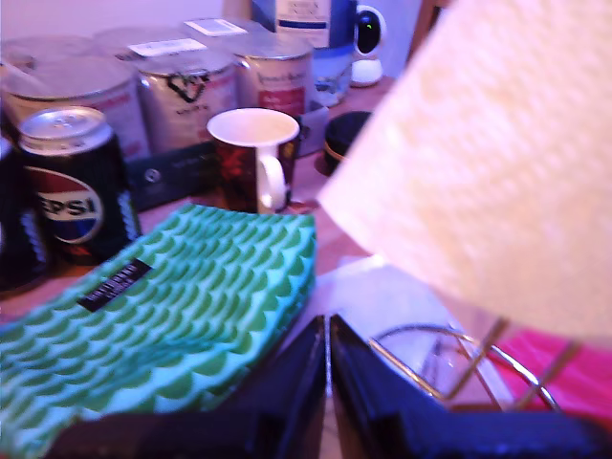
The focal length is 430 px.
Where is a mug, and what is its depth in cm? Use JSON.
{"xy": [255, 139], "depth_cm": 39.2}
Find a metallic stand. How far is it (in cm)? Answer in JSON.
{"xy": [551, 370], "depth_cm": 28.9}
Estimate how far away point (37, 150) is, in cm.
29.0
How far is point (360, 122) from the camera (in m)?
0.490
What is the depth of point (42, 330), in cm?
27.7
